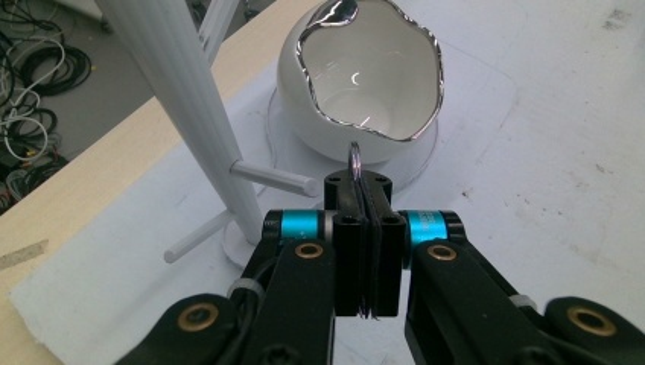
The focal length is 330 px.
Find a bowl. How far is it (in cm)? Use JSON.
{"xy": [361, 73], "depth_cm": 30.2}
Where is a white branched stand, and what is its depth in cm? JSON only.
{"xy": [174, 52], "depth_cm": 9.2}
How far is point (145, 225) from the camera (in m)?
0.281
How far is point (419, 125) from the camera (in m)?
0.265
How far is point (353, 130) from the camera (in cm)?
22.3
